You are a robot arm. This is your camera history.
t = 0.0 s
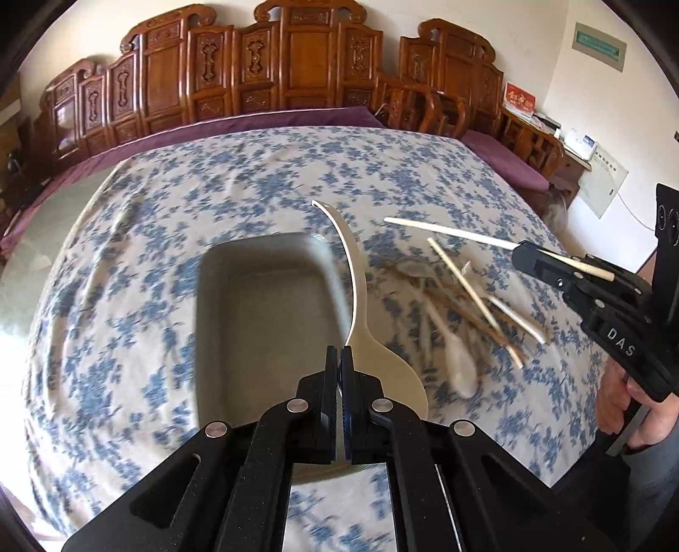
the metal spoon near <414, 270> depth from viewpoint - 12.1 inches
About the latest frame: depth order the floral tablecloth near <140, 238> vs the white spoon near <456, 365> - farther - The floral tablecloth
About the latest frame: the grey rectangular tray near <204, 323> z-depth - 7.9 inches
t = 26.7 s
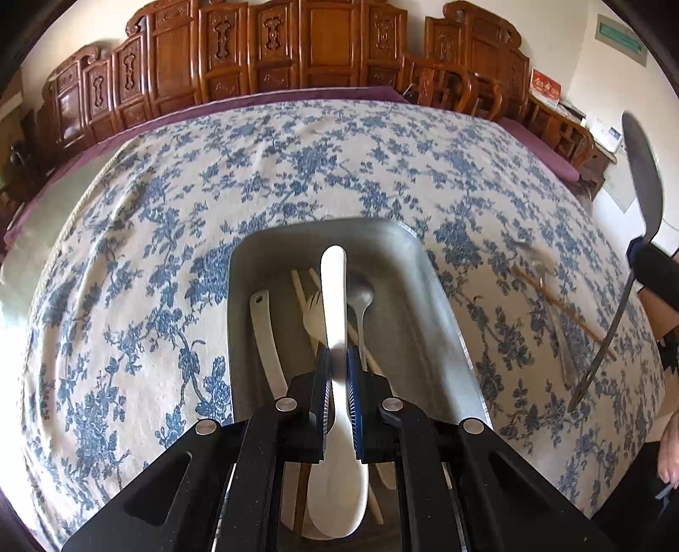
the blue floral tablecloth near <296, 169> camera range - 11.7 inches
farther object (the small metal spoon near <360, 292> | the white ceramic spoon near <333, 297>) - The small metal spoon
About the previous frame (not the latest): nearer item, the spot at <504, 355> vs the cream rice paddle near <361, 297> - The cream rice paddle near <361, 297>
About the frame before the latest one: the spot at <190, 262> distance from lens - 11.1 inches
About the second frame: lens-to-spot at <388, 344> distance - 7.2 inches
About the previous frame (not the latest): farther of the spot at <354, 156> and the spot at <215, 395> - The spot at <354, 156>
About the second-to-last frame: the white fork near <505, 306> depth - 11.0 inches
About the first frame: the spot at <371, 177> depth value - 16.9 inches
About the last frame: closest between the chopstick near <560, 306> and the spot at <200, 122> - The chopstick near <560, 306>
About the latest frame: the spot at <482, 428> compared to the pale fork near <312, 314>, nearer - The spot at <482, 428>
